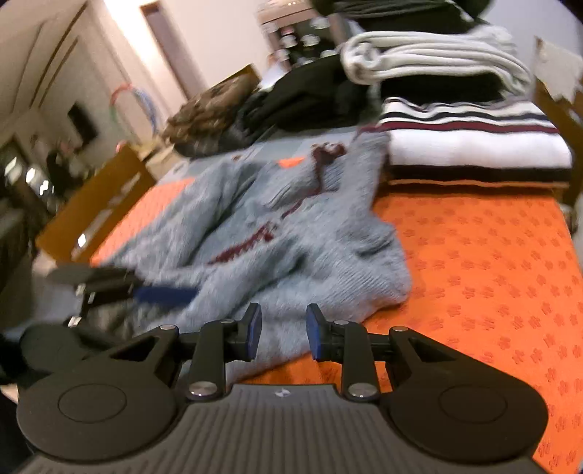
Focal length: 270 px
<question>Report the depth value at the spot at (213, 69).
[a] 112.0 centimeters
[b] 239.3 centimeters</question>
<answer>[a]</answer>
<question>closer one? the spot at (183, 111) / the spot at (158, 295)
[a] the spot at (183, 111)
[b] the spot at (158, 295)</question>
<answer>[b]</answer>
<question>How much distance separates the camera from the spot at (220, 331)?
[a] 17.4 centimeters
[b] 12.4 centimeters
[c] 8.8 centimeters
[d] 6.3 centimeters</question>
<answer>[c]</answer>
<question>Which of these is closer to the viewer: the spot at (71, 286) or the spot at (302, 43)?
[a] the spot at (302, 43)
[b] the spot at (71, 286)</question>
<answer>[b]</answer>
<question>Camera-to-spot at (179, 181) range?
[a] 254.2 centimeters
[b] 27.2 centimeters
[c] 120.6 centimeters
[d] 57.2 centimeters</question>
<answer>[d]</answer>
